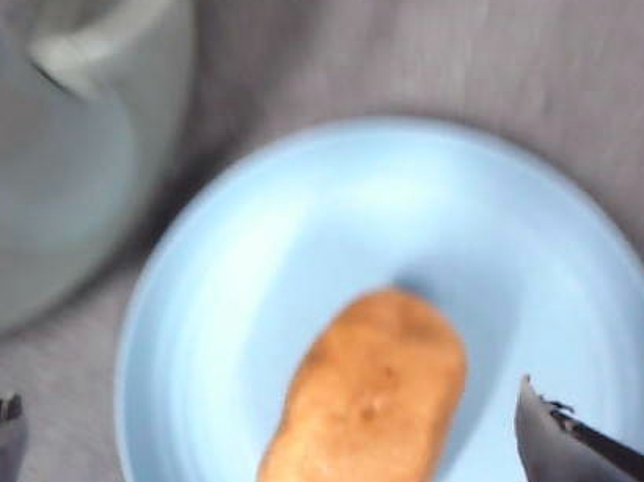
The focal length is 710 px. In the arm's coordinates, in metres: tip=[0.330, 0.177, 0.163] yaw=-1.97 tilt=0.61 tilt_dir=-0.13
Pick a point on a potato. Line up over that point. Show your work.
Potato: at (366, 423)
Where the gripper would land: (329, 422)
Offset right in the image: about 0.012 m
Offset up in the image: about 0.000 m
Image right, in the arm's axes = (cos(yaw), sin(yaw)) = (cos(-1.97), sin(-1.97)) = (-0.389, -0.921)
Image up, in the arm's axes = (-sin(yaw), cos(yaw)) = (0.921, -0.389)
Move = offset right * image right + offset up * image up = 0.012 * (-0.389, -0.921) + 0.000 * (0.921, -0.389) = (-0.005, -0.011) m
Goal = tip + move = (0.330, 0.177) + (-0.005, -0.011) = (0.325, 0.166) m
Length of the move = sqrt((-0.005)^2 + (-0.011)^2) = 0.012 m
Lined up to begin with (within 0.02 m)? 0.012 < 0.02, so yes
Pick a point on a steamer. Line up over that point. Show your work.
Steamer: at (77, 138)
Where the gripper would land: (329, 422)
Offset right in the image: about -0.076 m
Offset up in the image: about 0.087 m
Image right, in the arm's axes = (cos(yaw), sin(yaw)) = (cos(-1.97), sin(-1.97)) = (-0.389, -0.921)
Image up, in the arm's axes = (-sin(yaw), cos(yaw)) = (0.921, -0.389)
Move = offset right * image right + offset up * image up = -0.076 * (-0.389, -0.921) + 0.087 * (0.921, -0.389) = (0.110, 0.036) m
Goal = tip + move = (0.330, 0.177) + (0.110, 0.036) = (0.440, 0.213) m
Length of the move = sqrt(0.110^2 + 0.036^2) = 0.116 m
Lined up to begin with (within 0.02 m)? 0.116 >= 0.02, so no
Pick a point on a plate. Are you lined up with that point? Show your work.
Plate: at (234, 297)
Where the gripper would land: (329, 422)
Offset right in the image: about -0.043 m
Offset up in the image: about 0.051 m
Image right, in the arm's axes = (cos(yaw), sin(yaw)) = (cos(-1.97), sin(-1.97)) = (-0.389, -0.921)
Image up, in the arm's axes = (-sin(yaw), cos(yaw)) = (0.921, -0.389)
Move = offset right * image right + offset up * image up = -0.043 * (-0.389, -0.921) + 0.051 * (0.921, -0.389) = (0.064, 0.020) m
Goal = tip + move = (0.330, 0.177) + (0.064, 0.020) = (0.394, 0.197) m
Length of the move = sqrt(0.064^2 + 0.020^2) = 0.067 m
Lined up (within 0.02 m)? 0.067 >= 0.02, so no
